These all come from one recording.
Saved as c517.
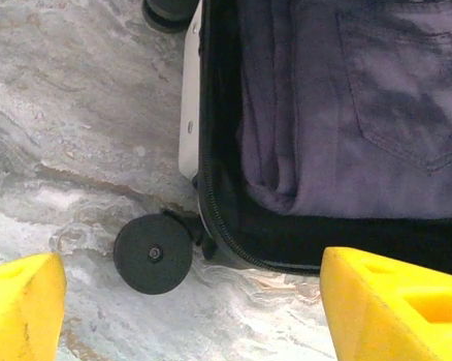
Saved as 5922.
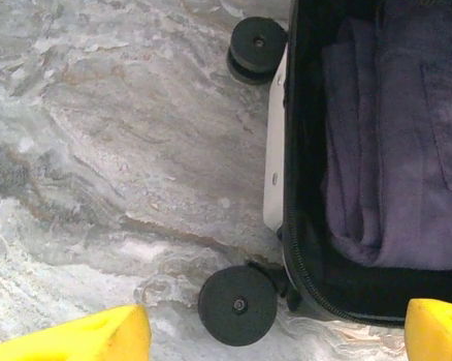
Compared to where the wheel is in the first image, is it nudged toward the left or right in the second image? right
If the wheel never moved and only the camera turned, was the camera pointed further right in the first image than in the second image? yes
